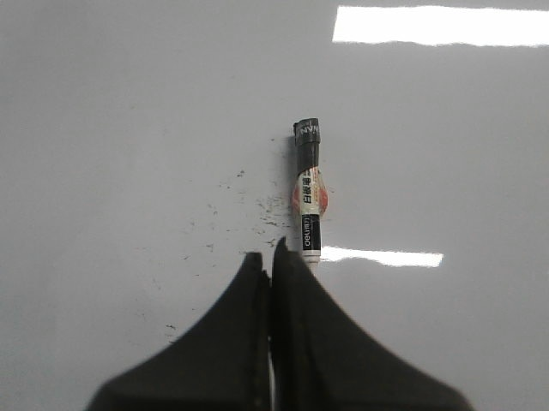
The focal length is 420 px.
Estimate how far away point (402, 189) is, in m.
0.36
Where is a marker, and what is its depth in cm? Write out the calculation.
Position in the image: (309, 197)
Endpoints: (292, 191), (326, 191)
Size in the image = 326 - 292 = 34 px
Physical size ~ 2.7 cm
Distance = focal length * physical size / size in the image = 420 * 2.7 / 34 = 33.4 cm
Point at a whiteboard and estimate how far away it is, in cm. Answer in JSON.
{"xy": [129, 128], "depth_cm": 37.1}
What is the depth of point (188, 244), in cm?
34.7
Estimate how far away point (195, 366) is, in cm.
6.4
